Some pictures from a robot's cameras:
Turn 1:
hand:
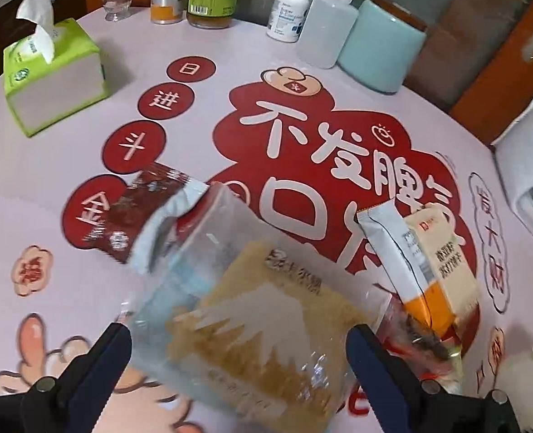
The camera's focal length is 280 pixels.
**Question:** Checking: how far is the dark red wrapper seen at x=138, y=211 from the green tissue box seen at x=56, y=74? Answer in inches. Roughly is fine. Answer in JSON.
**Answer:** {"result_in": 6}

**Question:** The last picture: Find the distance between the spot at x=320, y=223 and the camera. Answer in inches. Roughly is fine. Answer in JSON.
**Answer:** {"result_in": 9}

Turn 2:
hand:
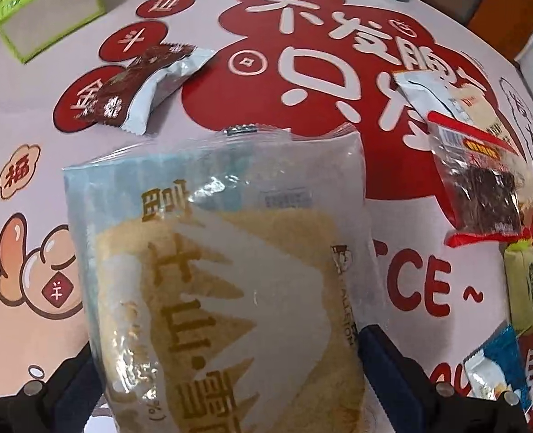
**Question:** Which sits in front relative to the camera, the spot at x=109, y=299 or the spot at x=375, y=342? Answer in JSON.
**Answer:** {"result": "spot at x=109, y=299"}

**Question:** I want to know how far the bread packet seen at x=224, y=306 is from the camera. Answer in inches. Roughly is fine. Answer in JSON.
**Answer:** {"result_in": 3}

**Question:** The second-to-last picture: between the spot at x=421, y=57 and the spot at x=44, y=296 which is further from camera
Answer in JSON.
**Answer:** {"result": "spot at x=421, y=57"}

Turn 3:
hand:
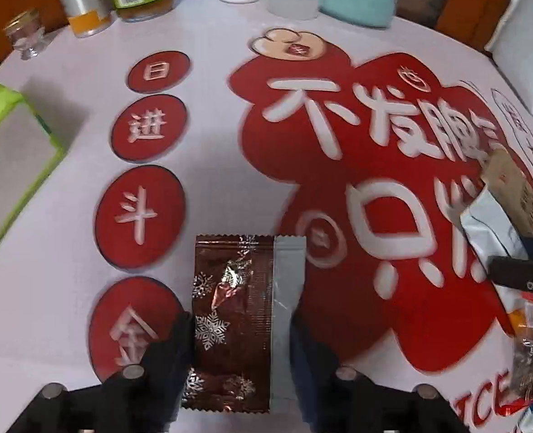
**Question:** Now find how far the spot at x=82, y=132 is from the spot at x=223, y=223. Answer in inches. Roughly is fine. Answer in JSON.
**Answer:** {"result_in": 5}

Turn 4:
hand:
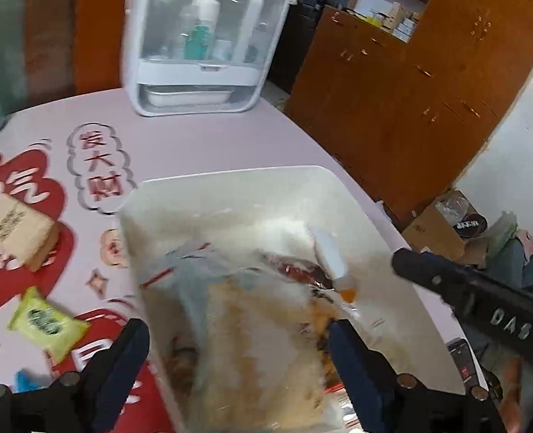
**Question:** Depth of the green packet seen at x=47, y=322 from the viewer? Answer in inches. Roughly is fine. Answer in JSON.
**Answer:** {"result_in": 7}

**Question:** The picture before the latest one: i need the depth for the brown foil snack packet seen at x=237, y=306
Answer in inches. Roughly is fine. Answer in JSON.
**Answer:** {"result_in": 4}

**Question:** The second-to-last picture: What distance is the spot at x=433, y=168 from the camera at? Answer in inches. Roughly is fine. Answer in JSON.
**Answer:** {"result_in": 7}

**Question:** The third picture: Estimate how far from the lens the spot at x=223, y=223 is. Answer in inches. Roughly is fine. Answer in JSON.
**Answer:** {"result_in": 6}

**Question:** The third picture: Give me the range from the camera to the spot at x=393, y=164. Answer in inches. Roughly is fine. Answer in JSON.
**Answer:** {"result_in": 7}

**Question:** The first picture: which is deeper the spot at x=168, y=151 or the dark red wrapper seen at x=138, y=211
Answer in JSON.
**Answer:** {"result": "spot at x=168, y=151"}

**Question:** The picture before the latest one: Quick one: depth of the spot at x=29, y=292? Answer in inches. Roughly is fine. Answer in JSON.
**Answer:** {"result_in": 4}

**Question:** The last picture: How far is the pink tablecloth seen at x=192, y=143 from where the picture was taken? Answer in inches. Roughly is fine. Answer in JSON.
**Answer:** {"result_in": 17}

